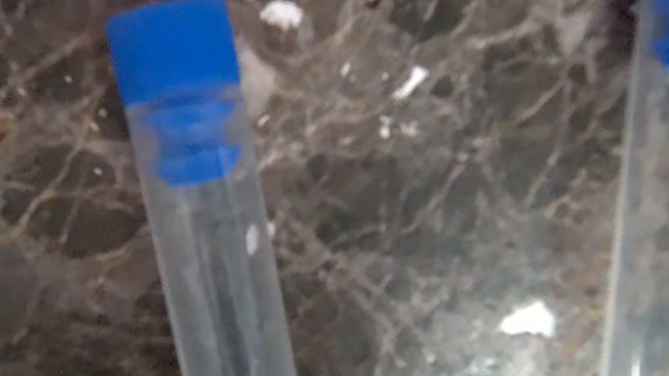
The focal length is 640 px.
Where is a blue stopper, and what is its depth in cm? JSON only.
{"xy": [167, 39], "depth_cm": 7.9}
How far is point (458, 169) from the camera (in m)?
0.091
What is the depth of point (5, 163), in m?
0.090
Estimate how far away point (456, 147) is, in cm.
9.1
